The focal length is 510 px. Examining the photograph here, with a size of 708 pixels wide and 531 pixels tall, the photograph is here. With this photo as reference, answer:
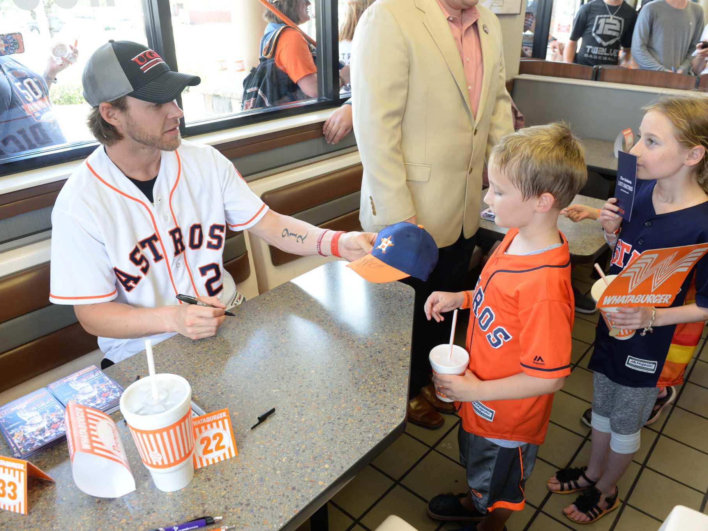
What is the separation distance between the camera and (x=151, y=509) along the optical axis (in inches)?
36.6

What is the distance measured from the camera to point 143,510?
0.93 metres

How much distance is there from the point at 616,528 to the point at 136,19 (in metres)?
2.68

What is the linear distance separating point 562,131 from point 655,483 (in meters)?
1.56

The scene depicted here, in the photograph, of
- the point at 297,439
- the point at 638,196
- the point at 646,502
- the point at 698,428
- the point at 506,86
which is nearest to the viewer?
the point at 297,439

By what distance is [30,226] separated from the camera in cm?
177

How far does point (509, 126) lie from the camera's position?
7.56 ft

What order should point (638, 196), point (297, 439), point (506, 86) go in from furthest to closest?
point (506, 86)
point (638, 196)
point (297, 439)

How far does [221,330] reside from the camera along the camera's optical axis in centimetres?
145

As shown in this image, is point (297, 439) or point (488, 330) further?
point (488, 330)

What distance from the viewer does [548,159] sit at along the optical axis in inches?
50.9

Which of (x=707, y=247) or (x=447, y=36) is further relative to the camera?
(x=447, y=36)

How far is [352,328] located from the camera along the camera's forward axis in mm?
1446

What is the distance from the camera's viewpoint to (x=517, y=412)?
1.40m

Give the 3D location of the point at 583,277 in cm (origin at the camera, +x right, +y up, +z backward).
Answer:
(168, -9, -374)

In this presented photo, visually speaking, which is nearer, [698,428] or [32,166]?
[32,166]

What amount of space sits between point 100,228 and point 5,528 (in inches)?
32.1

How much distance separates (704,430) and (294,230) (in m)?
2.08

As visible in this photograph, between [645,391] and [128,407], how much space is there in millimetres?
1516

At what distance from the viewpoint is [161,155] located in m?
1.67

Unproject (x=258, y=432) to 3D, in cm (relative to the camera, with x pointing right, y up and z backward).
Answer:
(-20, -36, -110)

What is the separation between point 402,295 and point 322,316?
270 mm

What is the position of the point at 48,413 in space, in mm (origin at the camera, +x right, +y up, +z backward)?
(-660, -320, -1118)
